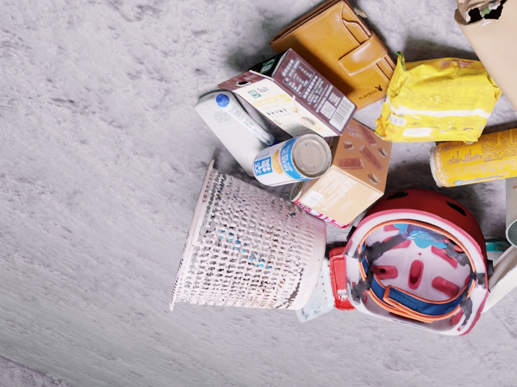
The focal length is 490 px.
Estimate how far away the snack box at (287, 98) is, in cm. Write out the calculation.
Edges: (247, 70), (341, 134)
Physical size ≈ 13.2 cm
Size in the image = √((341 − 247)² + (134 − 70)²) = 114 px
Depth = focal length × physical size ÷ size in the image = 490 × 13.2 ÷ 114 = 56.7 cm
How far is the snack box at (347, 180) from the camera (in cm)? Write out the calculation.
Edges: (379, 137), (317, 217)
Physical size ≈ 13.4 cm
Size in the image = √((379 − 317)² + (217 − 137)²) = 101 px
Depth = focal length × physical size ÷ size in the image = 490 × 13.4 ÷ 101 = 65.0 cm
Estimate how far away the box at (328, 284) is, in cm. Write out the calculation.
Edges: (345, 246), (300, 321)
Physical size ≈ 16.3 cm
Size in the image = √((345 − 300)² + (321 − 246)²) = 87 px
Depth = focal length × physical size ÷ size in the image = 490 × 16.3 ÷ 87 = 91.8 cm
